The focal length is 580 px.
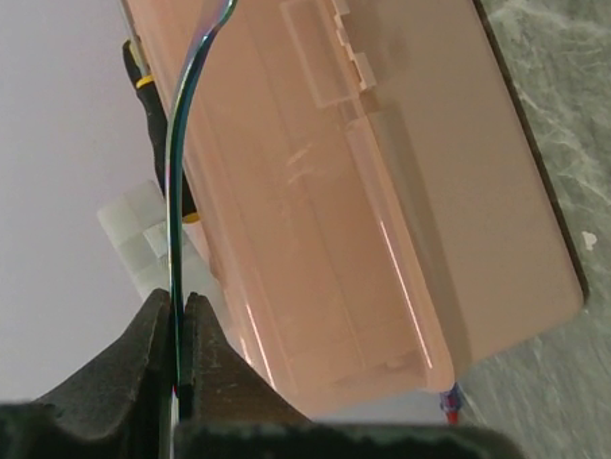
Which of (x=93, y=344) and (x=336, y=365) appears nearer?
(x=336, y=365)

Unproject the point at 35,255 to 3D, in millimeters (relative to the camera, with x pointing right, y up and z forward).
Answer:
(-264, -26, 536)

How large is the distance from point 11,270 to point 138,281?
0.884 feet

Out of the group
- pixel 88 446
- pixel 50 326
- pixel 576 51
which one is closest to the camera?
pixel 88 446

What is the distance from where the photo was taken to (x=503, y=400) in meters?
0.548

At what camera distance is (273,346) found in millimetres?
344

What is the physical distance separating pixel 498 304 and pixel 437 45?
0.162 metres

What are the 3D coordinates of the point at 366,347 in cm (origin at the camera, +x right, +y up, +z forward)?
(3.4, -6.9, 35.2)

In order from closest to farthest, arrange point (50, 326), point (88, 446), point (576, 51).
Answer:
point (88, 446), point (576, 51), point (50, 326)

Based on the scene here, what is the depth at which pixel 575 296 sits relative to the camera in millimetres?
385

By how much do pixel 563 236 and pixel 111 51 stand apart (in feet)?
1.375

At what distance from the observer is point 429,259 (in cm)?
35.3

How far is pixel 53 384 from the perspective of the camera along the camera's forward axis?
1.795 ft

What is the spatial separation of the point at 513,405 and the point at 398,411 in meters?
0.142

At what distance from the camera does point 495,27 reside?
1.293 ft

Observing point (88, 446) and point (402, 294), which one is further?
point (402, 294)

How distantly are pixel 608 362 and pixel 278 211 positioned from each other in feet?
0.752

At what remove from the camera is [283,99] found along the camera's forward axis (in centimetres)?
35.3

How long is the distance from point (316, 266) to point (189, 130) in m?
0.112

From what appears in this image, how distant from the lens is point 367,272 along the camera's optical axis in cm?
35.2

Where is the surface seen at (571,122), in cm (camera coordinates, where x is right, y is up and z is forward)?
(14.8, 6.1, 35.9)

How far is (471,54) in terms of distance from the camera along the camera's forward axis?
1.275ft

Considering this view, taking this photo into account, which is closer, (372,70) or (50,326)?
(372,70)
